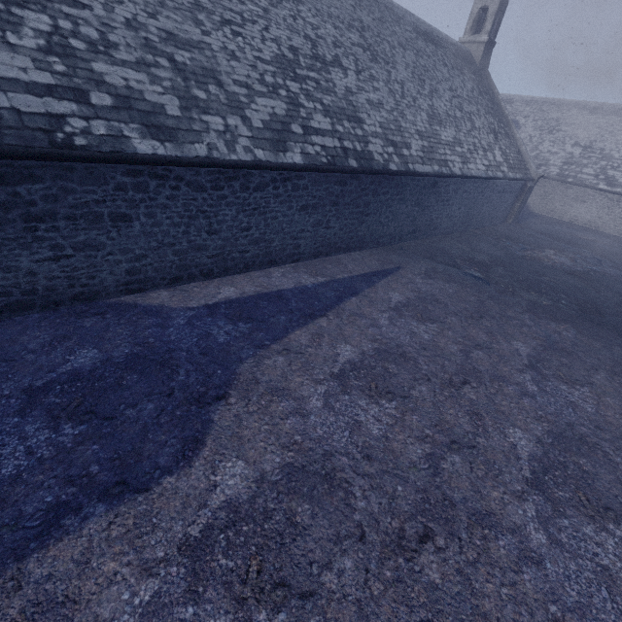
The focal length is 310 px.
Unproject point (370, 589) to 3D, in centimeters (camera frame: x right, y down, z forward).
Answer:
(62, 288, 322)

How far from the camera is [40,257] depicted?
5539mm

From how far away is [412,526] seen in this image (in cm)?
380

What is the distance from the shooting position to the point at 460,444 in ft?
16.3

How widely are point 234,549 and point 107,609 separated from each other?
1149mm

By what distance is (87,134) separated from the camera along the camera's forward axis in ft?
17.1

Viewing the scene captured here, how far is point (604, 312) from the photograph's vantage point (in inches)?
418

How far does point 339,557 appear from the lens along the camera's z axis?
3.41 meters

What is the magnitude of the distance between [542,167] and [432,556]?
33.6 m

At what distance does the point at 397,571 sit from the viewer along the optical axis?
338cm

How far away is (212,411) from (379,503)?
2657 mm

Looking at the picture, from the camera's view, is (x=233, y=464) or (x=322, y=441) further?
(x=322, y=441)

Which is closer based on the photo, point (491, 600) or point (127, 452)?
point (491, 600)

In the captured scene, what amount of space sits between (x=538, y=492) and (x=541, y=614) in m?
1.58

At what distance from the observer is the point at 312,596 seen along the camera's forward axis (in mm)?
3098

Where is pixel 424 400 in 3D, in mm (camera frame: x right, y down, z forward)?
(2055, 1632, 5645)

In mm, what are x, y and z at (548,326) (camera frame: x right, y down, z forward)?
(6900, 437, 9031)

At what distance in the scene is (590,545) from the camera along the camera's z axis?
3.96 meters

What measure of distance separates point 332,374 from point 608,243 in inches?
1011

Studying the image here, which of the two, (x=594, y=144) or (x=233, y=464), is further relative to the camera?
(x=594, y=144)

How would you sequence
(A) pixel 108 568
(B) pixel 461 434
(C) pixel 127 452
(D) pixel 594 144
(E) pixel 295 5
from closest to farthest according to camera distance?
1. (A) pixel 108 568
2. (C) pixel 127 452
3. (B) pixel 461 434
4. (E) pixel 295 5
5. (D) pixel 594 144

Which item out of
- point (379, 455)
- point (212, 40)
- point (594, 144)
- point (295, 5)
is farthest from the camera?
point (594, 144)

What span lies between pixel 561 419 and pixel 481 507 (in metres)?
3.00
